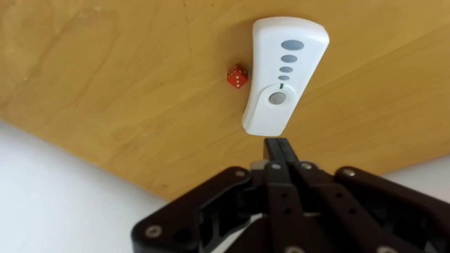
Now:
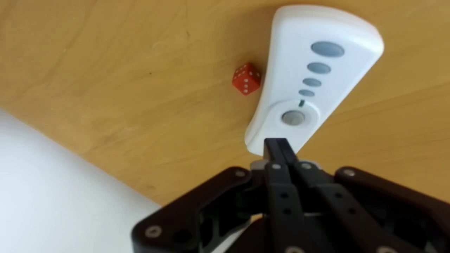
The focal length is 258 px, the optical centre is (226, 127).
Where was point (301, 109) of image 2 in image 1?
[282, 90]
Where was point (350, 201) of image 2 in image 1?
on the gripper
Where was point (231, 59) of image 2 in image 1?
[224, 62]
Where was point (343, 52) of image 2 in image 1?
[303, 46]
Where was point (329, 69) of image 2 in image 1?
[296, 59]
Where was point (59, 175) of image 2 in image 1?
[81, 188]
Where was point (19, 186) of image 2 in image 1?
[50, 203]
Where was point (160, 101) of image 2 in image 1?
[171, 105]
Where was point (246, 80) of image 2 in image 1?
[237, 77]
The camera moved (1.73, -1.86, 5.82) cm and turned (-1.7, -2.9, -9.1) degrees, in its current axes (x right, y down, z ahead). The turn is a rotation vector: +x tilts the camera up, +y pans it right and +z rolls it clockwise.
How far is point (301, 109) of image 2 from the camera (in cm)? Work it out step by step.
Match in image 1: (282, 90)
Lens distortion: small
With the camera's turn undone = (282, 90) rotated by (1.7, 2.9, 9.1) degrees = (302, 92)
Disparity in y = 92 − 109 = -17 px
Pixels from centre = 92 − 127 = -35 px
Depth = (focal length × move down − pixels from centre × move ahead) ÷ disparity = (258 × (-1.86) − (-35) × 5.82) ÷ (-17) = (-479.88 − (-203.7)) ÷ (-17) = -276.18 ÷ (-17) = 16.2 cm
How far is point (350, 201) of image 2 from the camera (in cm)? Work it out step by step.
Match in image 1: it moves with the camera, so can't triangulate
Depth by eye ≈ 9.3 cm
